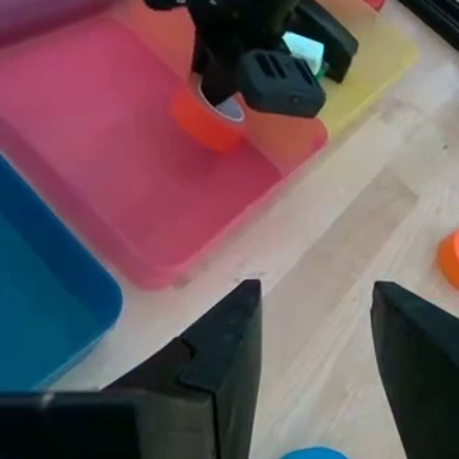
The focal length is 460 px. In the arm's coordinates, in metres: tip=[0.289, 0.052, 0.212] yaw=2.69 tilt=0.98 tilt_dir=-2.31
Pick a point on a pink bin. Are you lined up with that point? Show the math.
Pink bin: pixel (61, 62)
Going straight down, the gripper lands at: (153, 426)
Gap right in the picture: about -0.119 m
Gap up in the picture: about 0.280 m
Picture right, in the arm's axes = (cos(yaw), sin(yaw)) = (cos(2.69), sin(2.69)) = (-0.900, 0.436)
Picture up, in the arm's axes = (-sin(yaw), cos(yaw)) = (-0.436, -0.900)
Move = gap right * picture right + gap up * picture up = -0.119 * (-0.900, 0.436) + 0.280 * (-0.436, -0.900) = (-0.015, -0.304) m
Target = tip + move = (0.289, 0.052) + (-0.015, -0.304) = (0.274, -0.252) m
Distance to move = sqrt((-0.015)^2 + (-0.304)^2) = 0.304 m
Lined up (within 0.02 m)? 0.304 >= 0.02, so no
